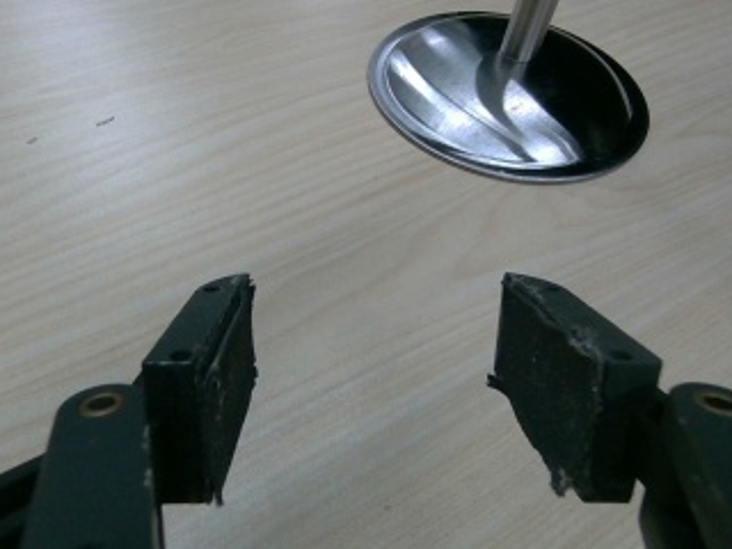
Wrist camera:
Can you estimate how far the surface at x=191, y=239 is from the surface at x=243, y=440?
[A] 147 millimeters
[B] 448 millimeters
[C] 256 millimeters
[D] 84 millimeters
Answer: D
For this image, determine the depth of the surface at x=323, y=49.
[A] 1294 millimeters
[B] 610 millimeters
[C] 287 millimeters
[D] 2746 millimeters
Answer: C
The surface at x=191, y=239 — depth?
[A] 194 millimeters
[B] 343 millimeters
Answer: A
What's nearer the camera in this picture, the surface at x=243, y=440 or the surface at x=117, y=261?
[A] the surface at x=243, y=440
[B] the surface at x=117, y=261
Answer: A
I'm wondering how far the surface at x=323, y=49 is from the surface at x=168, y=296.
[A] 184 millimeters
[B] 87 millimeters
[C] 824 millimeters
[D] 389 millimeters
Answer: A
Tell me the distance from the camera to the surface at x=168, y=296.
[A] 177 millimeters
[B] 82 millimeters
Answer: A
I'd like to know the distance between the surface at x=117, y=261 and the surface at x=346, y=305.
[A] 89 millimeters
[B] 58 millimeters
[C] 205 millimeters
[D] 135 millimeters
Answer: A
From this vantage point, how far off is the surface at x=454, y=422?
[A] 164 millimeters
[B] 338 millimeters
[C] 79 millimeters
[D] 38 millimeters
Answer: A
